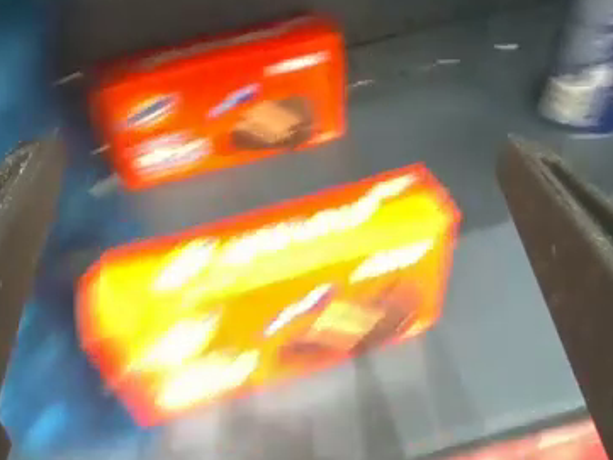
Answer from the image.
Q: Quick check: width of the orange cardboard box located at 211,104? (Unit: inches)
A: 4.0 in
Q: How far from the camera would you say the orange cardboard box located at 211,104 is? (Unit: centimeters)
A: 41.3 cm
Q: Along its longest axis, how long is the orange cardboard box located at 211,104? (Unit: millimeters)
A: 189 mm
